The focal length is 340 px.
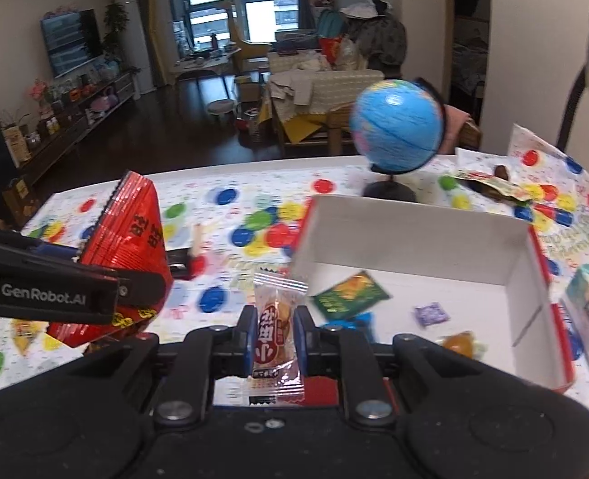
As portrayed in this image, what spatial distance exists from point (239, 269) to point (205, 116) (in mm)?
3027

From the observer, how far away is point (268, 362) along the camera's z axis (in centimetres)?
13.1

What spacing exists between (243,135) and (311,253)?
2.443 meters

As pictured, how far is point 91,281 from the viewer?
0.106 m

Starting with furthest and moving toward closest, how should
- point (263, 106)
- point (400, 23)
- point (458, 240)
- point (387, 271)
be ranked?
point (263, 106) → point (400, 23) → point (387, 271) → point (458, 240)

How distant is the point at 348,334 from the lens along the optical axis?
0.097 metres

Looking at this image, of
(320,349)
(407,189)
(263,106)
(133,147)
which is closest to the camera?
(320,349)

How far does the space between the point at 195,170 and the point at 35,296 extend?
64.4 centimetres

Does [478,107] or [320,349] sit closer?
[320,349]

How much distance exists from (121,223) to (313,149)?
83.79 inches

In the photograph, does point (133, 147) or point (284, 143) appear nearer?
point (284, 143)

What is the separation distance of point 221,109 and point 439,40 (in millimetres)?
1926

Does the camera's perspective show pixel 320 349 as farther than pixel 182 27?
No

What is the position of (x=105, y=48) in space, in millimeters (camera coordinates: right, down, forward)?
(-2446, -2510, 3396)

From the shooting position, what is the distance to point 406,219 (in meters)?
0.384

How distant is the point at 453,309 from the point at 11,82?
3.516 m

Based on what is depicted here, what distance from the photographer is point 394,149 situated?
438 millimetres

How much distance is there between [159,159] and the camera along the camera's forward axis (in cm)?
244.9

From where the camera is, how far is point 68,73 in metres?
2.802

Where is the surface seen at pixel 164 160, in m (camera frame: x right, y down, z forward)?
(-1.002, -0.611, 2.428)

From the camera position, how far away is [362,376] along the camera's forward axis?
7.1cm

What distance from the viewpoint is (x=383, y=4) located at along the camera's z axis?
176.1 centimetres

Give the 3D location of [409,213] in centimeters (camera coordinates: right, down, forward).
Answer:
(13.4, -2.9, 37.9)
